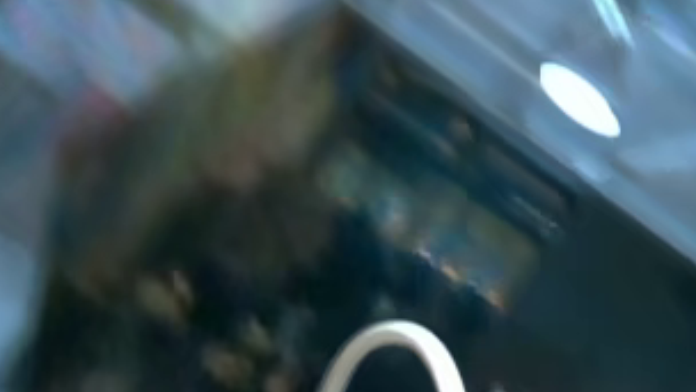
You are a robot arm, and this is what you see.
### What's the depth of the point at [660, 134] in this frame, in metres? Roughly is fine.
3.18

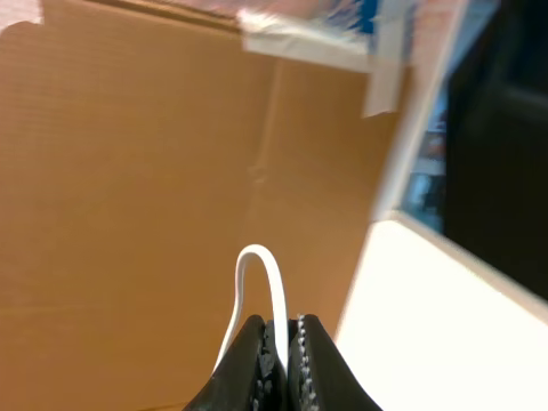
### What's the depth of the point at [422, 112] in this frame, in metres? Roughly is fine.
0.56

